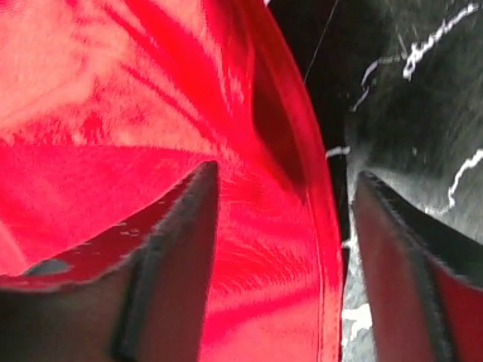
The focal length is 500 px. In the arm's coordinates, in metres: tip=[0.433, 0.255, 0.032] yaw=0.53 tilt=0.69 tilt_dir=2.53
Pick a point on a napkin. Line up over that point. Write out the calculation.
Napkin: pixel (67, 96)
Spot straight below the gripper: (287, 171)
Offset right in the image: about -0.073 m
Offset up in the image: about 0.021 m
Image right, in the arm's axes = (cos(yaw), sin(yaw)) = (cos(0.53), sin(0.53)) = (0.863, 0.506)
Image up, in the arm's axes = (-sin(yaw), cos(yaw)) = (-0.506, 0.863)
Move = offset right * image right + offset up * image up = -0.073 * (0.863, 0.506) + 0.021 * (-0.506, 0.863) = (-0.074, -0.019) m
New position = tip + move = (0.433, 0.255) + (-0.074, -0.019) = (0.359, 0.236) m
Distance to move = sqrt((-0.074)^2 + (-0.019)^2) = 0.076 m
Lined up before the move (within 0.02 m)? 0.076 >= 0.02, so no
